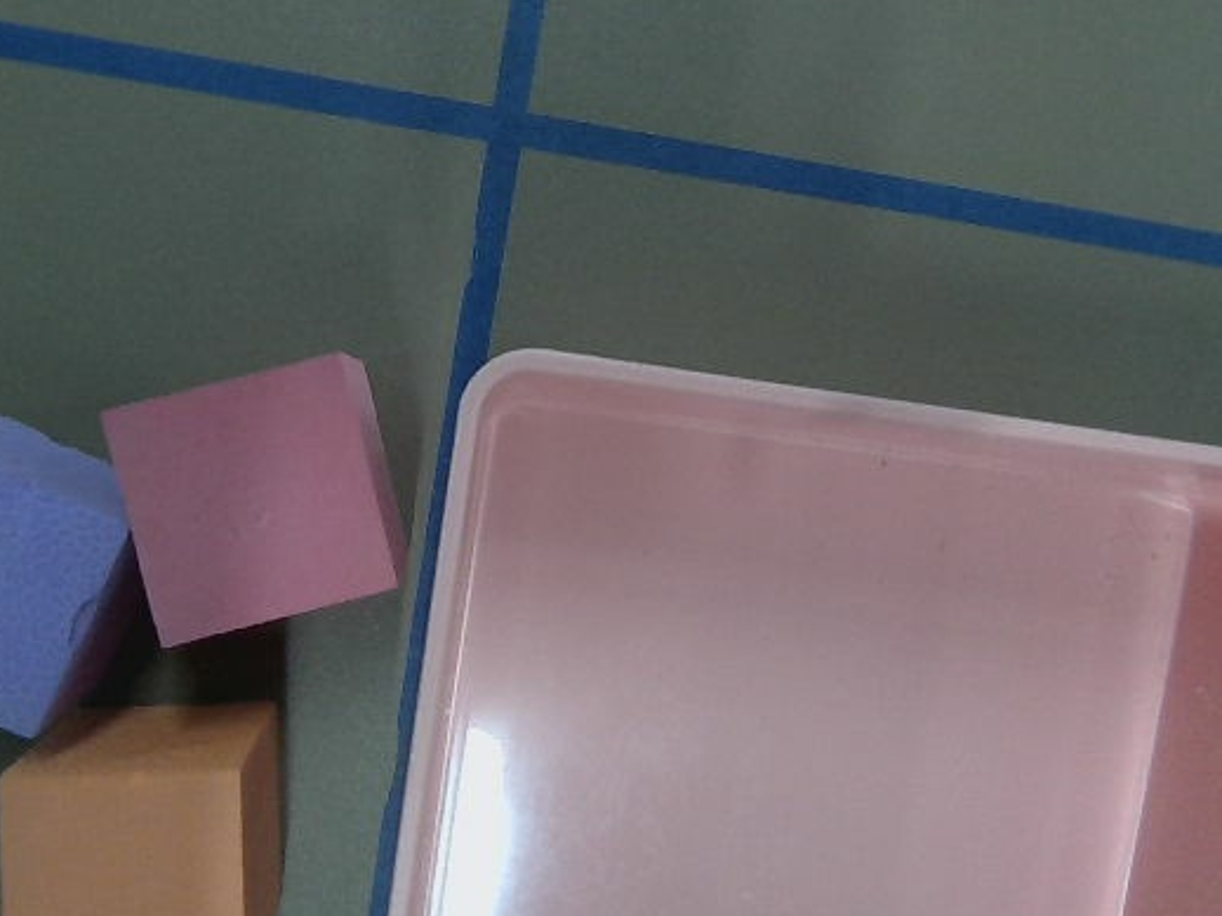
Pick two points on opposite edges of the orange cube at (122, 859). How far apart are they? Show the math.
Actual size ~ 7.5 cm
Edge pixels: (0, 864), (280, 854)
Apparent size = sqrt((280 - 0)**2 + (864 - 854)**2) = 280 px
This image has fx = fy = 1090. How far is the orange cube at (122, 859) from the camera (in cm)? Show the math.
Distance from the camera = focal length * actual size / apparent size = 1090 * 7.5 / 280 = 29.2 cm
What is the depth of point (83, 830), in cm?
26.8
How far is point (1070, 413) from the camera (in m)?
0.340
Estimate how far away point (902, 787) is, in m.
0.344
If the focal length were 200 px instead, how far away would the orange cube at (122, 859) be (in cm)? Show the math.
Distance from the camera = focal length * actual size / apparent size = 200 * 7.5 / 280 = 5.4 cm
